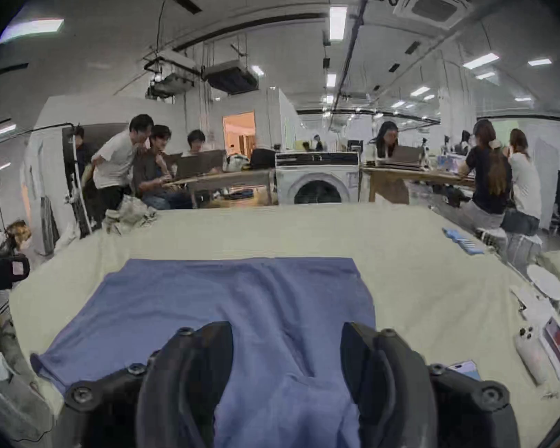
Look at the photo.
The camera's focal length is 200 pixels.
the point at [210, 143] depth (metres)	5.86
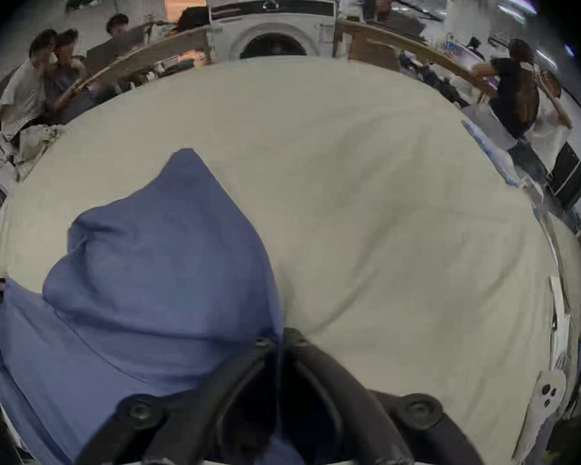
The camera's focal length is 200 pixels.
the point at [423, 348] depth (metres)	0.09
